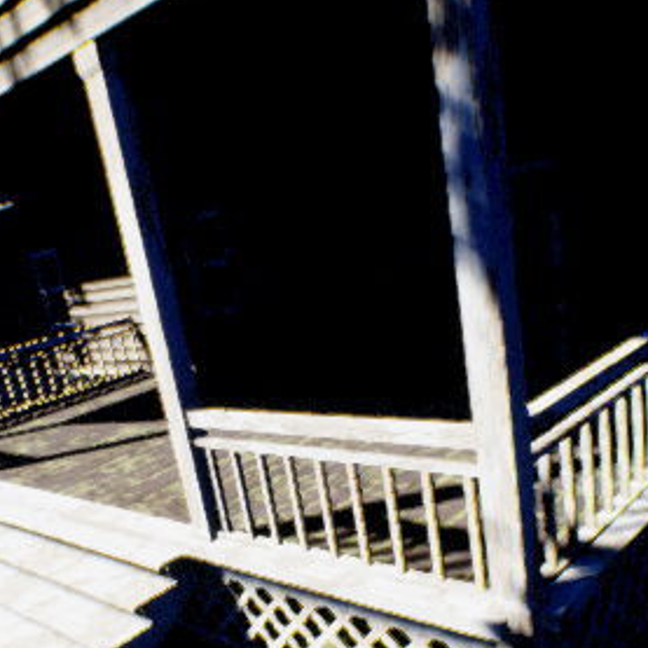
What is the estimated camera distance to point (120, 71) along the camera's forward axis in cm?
506

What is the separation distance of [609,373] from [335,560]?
199 centimetres

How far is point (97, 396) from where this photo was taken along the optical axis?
41.1ft

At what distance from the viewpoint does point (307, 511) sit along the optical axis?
5903mm

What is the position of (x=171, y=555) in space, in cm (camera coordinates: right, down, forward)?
(-117, 179, 545)

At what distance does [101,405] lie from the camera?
38.3ft

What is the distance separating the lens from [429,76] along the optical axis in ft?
30.2

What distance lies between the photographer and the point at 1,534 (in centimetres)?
710

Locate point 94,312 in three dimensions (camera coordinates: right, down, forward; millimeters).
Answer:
(-4548, -152, 14668)

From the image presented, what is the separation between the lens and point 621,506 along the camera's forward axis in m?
4.84

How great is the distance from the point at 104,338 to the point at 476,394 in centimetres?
1080

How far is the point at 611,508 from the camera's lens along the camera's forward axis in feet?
15.6

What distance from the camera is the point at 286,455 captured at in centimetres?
474

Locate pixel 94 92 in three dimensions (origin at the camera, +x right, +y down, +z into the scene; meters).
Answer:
(-1.49, -1.43, 5.05)
